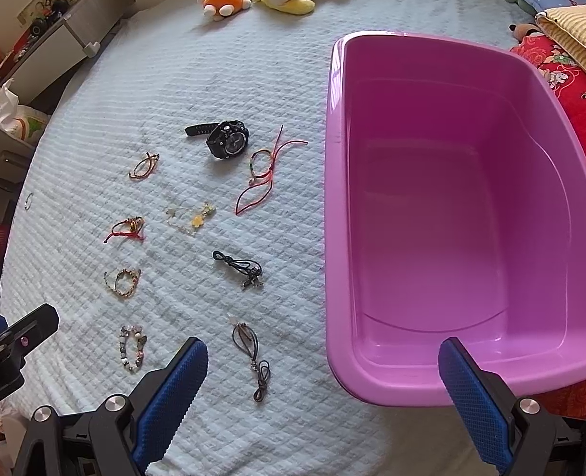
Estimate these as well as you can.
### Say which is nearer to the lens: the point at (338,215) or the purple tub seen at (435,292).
The point at (338,215).

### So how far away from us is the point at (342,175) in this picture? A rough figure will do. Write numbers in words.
Twenty centimetres.

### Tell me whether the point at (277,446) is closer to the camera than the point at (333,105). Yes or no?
No.

